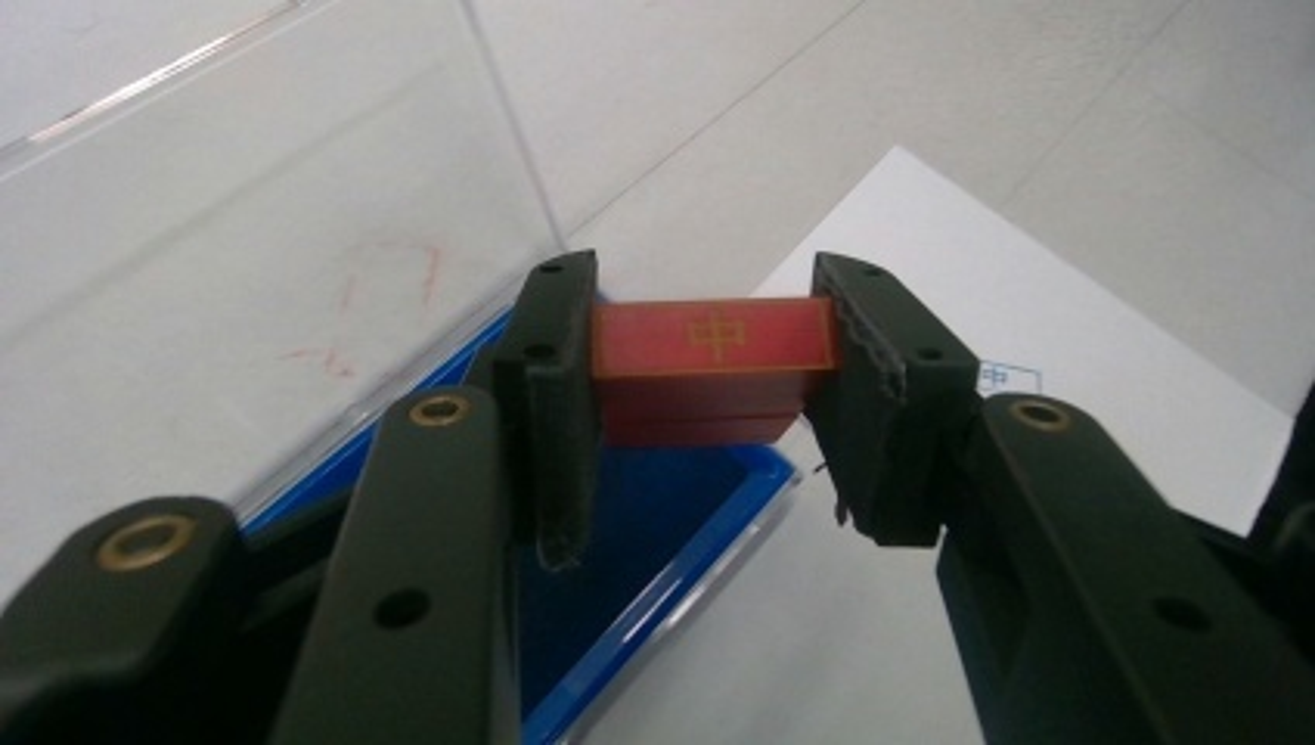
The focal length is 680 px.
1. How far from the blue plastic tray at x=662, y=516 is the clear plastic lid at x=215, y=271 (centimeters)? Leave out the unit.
15
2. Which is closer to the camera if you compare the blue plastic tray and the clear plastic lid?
blue plastic tray
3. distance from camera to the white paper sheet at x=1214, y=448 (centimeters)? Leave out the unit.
20
